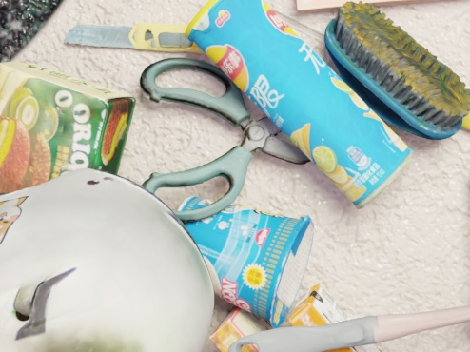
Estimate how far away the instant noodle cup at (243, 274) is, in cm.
75.4
